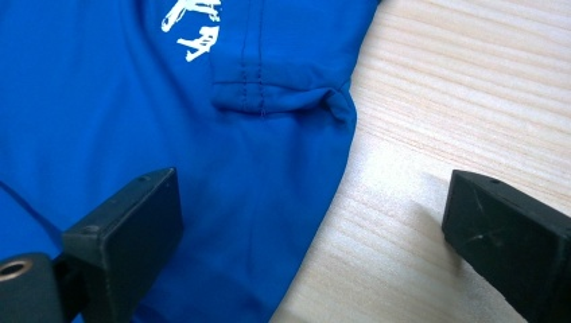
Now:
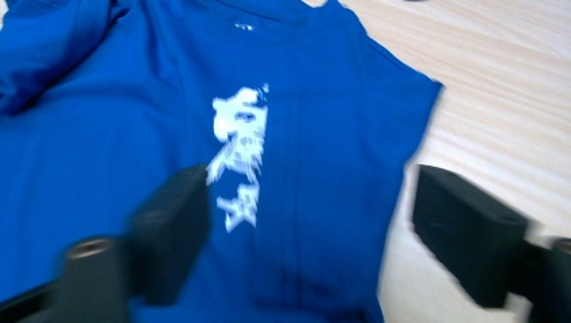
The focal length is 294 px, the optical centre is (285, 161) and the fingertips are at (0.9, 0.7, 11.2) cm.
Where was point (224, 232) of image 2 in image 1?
[184, 62]
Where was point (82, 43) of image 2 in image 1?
out of view
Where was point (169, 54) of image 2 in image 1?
out of view
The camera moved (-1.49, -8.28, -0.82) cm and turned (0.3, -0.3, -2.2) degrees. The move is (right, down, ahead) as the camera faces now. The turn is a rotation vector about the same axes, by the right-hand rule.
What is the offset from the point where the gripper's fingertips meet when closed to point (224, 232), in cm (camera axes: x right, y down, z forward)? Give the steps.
Match in image 1: (184, 62)
Lens distortion: small
With the camera's turn undone = (184, 62) rotated by (-0.3, 0.3, 2.2) degrees = (190, 60)
Shift in y = 60 - 232 = -172 px
Pixels from centre = 60 - 161 = -101 px
Depth = (focal length * move down - pixels from centre * move ahead) / shift = (294 * (-8.28) - (-101) * (-0.82)) / (-172) = (-2434.32 - 82.82) / (-172) = -2517.14 / (-172) = 14.6 cm
Right of the camera = (x - centre x) * depth / focal length = (224 - 285) * 14.6 / 294 = -3.0 cm
Down from the camera = (y - centre y) * depth / focal length = (232 - 161) * 14.6 / 294 = 3.5 cm
From the fingertips = (right, down, depth) - fingertips = (-3.0, 3.5, 14.6) - (0.9, 0.7, 11.2) = (-3.9, 2.8, 3.4) cm
Between the fingers? no
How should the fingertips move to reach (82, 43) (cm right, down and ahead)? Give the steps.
Match in image 1: out of view, so can't triangulate
Estimated depth: about 20.3 cm
Right of the camera = (x - centre x) * depth / focal length = (82 - 285) * 20.3 / 294 = -14.0 cm
Down from the camera = (y - centre y) * depth / focal length = (43 - 161) * 20.3 / 294 = -8.1 cm
From the fingertips = (right, down, depth) - fingertips = (-14.0, -8.1, 20.3) - (0.9, 0.7, 11.2) = (-14.9, -8.8, 9.1) cm
Between the fingers? no
